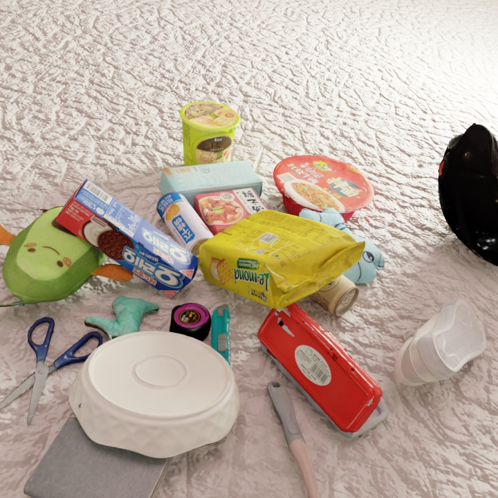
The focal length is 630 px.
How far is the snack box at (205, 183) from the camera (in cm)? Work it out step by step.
Opposite edges: (160, 189), (261, 179)
Real size ≈ 18.6 cm
Size in the image = sqrt((261 - 160)^2 + (189 - 179)^2) = 101 px
Distance = focal length * real size / size in the image = 630 * 18.6 / 101 = 116.0 cm
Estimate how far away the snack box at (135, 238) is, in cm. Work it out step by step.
Opposite edges: (68, 200), (189, 283)
Real size ≈ 21.4 cm
Size in the image = sqrt((189 - 68)^2 + (283 - 200)^2) = 147 px
Distance = focal length * real size / size in the image = 630 * 21.4 / 147 = 91.7 cm
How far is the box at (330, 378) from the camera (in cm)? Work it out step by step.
Opposite edges: (270, 311), (375, 427)
Real size ≈ 21.2 cm
Size in the image = sqrt((375 - 270)^2 + (427 - 311)^2) = 156 px
Distance = focal length * real size / size in the image = 630 * 21.2 / 156 = 85.6 cm
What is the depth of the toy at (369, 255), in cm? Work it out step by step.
Opposite edges: (304, 208), (375, 278)
Real size ≈ 16.7 cm
Size in the image = sqrt((375 - 304)^2 + (278 - 208)^2) = 100 px
Distance = focal length * real size / size in the image = 630 * 16.7 / 100 = 105.2 cm
